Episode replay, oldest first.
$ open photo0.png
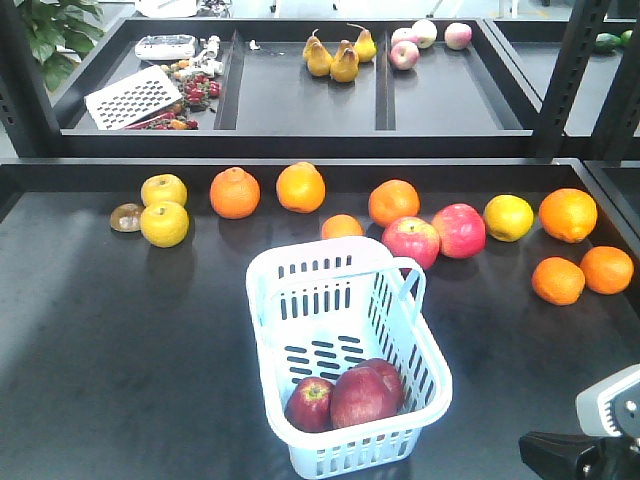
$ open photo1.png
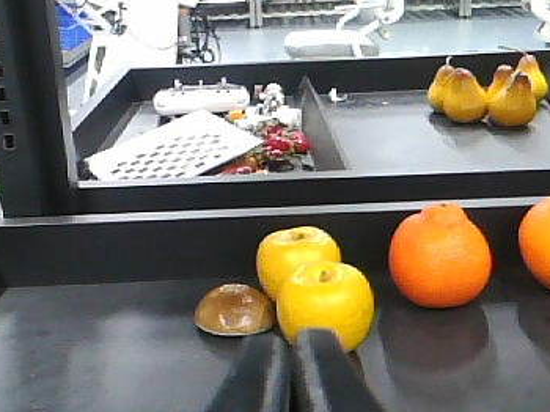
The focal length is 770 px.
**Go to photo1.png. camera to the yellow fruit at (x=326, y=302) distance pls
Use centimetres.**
About 63.1 centimeters.

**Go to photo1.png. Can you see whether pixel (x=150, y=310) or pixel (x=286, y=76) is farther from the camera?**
Pixel (x=286, y=76).

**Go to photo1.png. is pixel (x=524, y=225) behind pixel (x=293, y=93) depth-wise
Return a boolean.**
False

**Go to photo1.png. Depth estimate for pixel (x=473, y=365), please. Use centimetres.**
About 63.6 centimeters.

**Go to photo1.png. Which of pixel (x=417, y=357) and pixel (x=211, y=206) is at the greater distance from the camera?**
Pixel (x=211, y=206).

